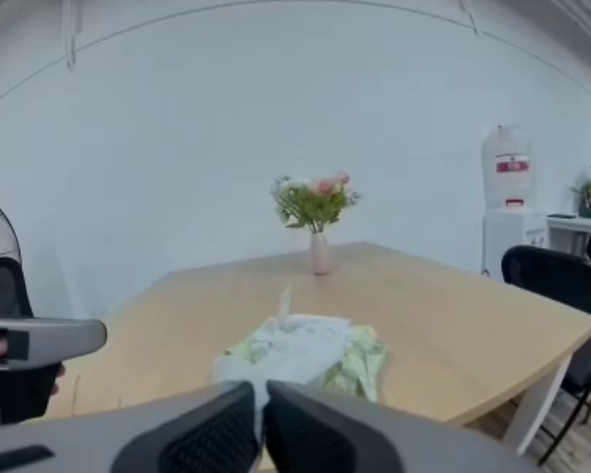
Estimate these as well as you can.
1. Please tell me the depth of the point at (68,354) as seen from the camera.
4.5 in.
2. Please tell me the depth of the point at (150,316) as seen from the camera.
19.8 in.
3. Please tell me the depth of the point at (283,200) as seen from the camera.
26.9 in.
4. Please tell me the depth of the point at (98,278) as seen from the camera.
38.9 in.
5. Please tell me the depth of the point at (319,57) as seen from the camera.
42.3 in.
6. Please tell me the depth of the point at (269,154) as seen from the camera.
42.4 in.
